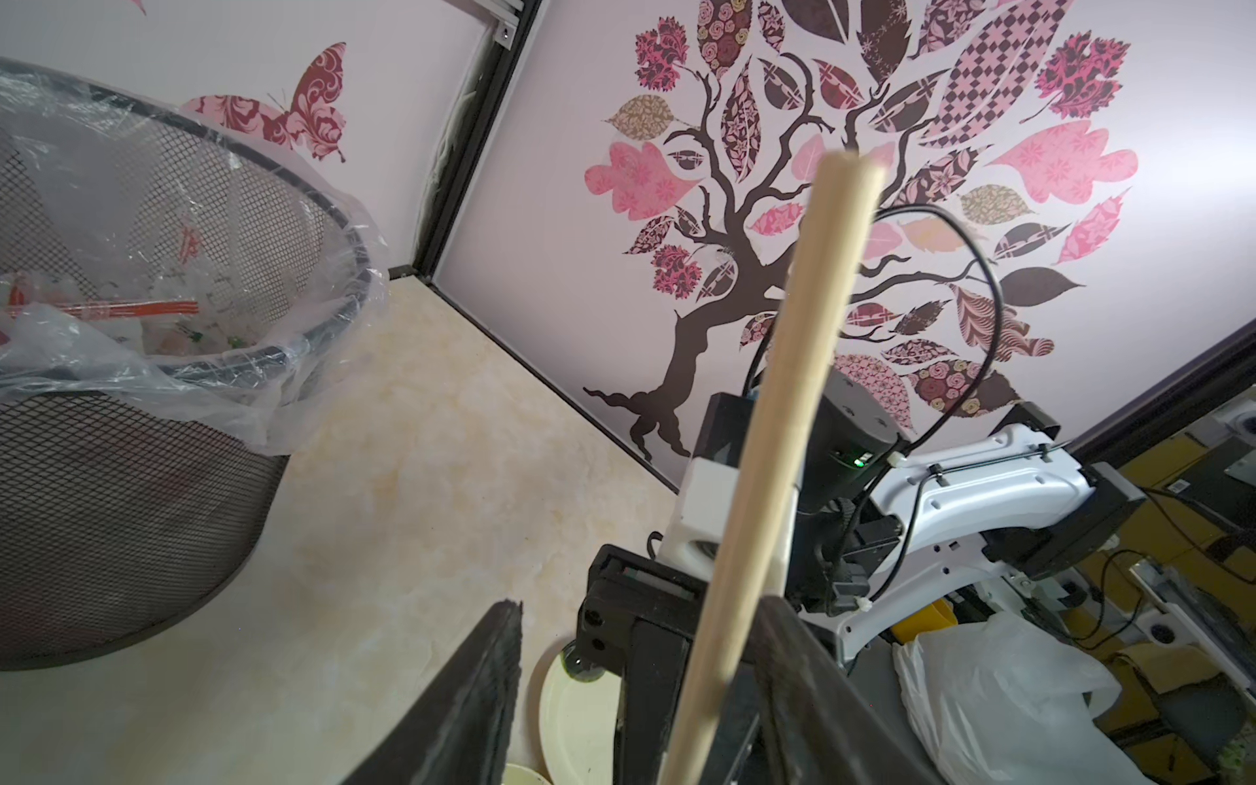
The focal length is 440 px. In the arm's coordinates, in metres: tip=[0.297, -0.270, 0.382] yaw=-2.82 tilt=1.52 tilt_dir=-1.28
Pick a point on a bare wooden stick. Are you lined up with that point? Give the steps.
Bare wooden stick: at (748, 538)
Spot straight below the gripper: below the picture
Offset right in the picture ~ -0.003 m
Offset up in the picture ~ -0.009 m (measured parallel to the ground, though from here the point appears above the landing spot)
Picture right, in the arm's axes = (cos(yaw), sin(yaw)) = (cos(-2.82), sin(-2.82)) = (-0.949, -0.316)
Picture up, in the arm's axes = (-sin(yaw), cos(yaw)) = (0.316, -0.949)
Move = offset right * picture right + offset up * picture up = -0.003 * (-0.949, -0.316) + (-0.009) * (0.316, -0.949) = (0.000, 0.009) m
Goal = tip + move = (0.297, -0.270) + (0.000, 0.009) = (0.297, -0.261) m
Distance to move = sqrt(0.000**2 + 0.009**2) = 0.009 m
Lined up (within 0.02 m)? 0.009 < 0.02, so yes
